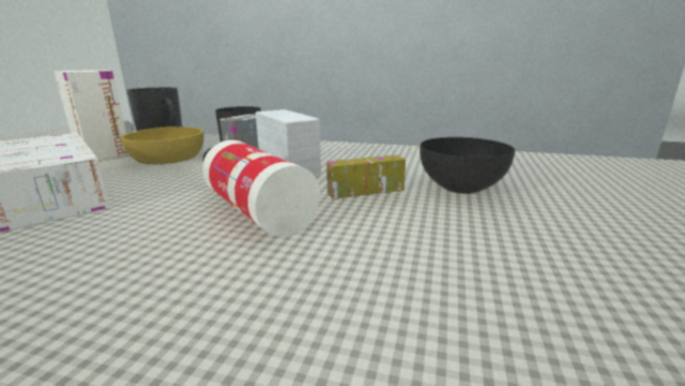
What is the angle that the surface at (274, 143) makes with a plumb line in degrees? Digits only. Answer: 0
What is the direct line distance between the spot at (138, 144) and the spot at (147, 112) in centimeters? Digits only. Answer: 16.3
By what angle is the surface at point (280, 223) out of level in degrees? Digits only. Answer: 90
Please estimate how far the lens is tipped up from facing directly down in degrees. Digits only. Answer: 70
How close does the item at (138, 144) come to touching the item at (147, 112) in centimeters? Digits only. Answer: 1.6
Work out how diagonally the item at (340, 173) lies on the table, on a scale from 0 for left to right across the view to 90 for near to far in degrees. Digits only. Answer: 18
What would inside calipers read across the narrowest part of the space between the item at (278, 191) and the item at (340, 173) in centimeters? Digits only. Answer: 5.1
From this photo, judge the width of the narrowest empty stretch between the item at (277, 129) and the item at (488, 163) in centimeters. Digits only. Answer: 13.7
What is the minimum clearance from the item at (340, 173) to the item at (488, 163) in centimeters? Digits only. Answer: 2.1
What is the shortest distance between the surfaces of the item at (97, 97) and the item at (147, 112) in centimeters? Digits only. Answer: 4.6
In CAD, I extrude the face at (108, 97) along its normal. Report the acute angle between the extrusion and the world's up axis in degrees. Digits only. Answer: 90
